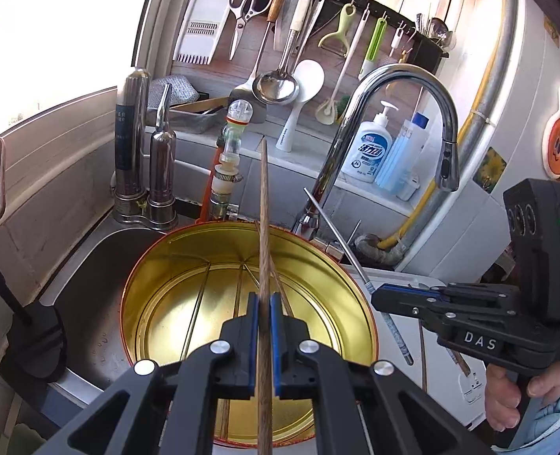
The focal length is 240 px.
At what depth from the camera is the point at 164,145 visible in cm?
34.3

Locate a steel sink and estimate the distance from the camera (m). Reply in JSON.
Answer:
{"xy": [81, 282], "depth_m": 0.284}

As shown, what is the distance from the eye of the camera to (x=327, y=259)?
31.6 cm

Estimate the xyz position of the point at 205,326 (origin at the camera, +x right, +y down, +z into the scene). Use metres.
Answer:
(-0.090, 0.120, 0.265)

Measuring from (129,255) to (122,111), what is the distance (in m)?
0.251

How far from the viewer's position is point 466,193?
388 mm

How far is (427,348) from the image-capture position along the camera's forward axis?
13.20 inches

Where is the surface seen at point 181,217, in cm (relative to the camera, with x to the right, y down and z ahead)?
(-20.5, -2.3, 47.2)

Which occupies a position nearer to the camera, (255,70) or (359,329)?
(359,329)

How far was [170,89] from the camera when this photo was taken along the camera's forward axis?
273 millimetres

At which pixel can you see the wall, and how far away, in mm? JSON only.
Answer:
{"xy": [232, 73], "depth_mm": 489}

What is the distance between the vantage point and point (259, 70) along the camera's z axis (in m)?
0.446

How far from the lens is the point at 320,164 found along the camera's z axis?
1.712ft

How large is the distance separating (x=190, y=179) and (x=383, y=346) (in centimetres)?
49.9

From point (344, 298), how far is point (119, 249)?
0.385m

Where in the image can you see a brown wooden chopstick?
[263,227]

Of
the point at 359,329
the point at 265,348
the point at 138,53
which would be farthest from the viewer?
the point at 138,53

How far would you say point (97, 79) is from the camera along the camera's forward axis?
306 millimetres

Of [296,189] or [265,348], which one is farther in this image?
[296,189]

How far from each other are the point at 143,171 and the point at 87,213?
0.471ft
